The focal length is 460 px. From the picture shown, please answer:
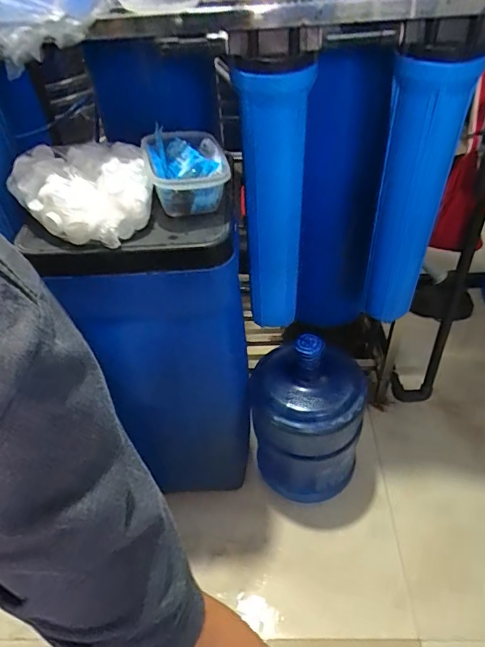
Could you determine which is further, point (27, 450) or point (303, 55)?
point (303, 55)

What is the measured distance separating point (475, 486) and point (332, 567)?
47.1 centimetres

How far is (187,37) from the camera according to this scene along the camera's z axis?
66.0 cm

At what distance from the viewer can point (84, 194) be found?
65.9cm

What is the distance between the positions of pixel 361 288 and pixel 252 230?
0.697 metres

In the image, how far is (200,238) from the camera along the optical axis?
0.670 metres

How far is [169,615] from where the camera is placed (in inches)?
9.15

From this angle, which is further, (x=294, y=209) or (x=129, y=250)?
(x=294, y=209)

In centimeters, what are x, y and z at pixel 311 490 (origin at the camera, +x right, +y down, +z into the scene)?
(16.4, 39.6, 109.9)

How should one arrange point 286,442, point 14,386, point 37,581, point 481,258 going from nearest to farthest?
point 14,386 < point 37,581 < point 286,442 < point 481,258

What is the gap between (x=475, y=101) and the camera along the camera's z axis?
757 millimetres

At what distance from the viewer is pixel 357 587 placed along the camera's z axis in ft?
3.296

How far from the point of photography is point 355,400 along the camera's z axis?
0.961 m

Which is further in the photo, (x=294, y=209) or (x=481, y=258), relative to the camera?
(x=481, y=258)

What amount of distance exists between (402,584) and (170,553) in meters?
0.943

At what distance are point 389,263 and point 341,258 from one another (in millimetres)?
245

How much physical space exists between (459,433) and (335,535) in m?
0.489

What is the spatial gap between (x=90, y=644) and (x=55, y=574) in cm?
4.9

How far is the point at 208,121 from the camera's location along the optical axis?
772 mm

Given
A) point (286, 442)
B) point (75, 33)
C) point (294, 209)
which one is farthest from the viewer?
point (286, 442)

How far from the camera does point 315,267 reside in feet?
5.484

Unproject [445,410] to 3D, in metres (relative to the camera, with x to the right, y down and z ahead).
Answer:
(0.592, 0.252, 1.347)

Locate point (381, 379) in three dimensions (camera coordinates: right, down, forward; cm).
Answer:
(39.8, 16.2, 133.0)
